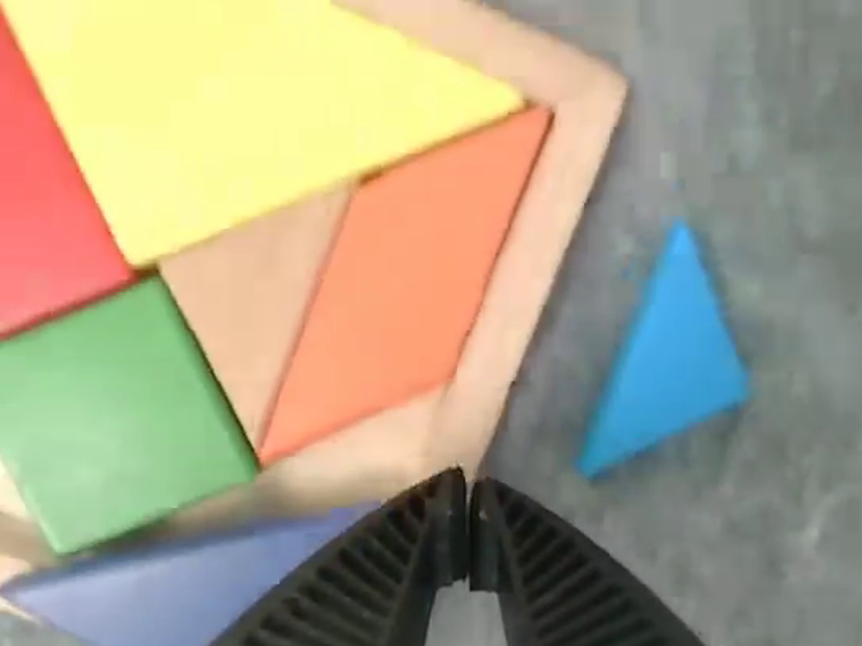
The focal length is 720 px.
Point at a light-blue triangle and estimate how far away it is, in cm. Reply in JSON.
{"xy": [667, 357], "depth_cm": 12.8}
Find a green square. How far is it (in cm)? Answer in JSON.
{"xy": [113, 413], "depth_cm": 11.7}
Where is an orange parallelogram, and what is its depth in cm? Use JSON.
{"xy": [411, 284], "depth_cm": 11.9}
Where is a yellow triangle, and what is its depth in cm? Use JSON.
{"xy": [240, 97], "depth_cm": 11.3}
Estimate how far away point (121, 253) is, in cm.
11.4
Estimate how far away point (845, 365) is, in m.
0.139
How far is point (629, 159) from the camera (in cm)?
13.1
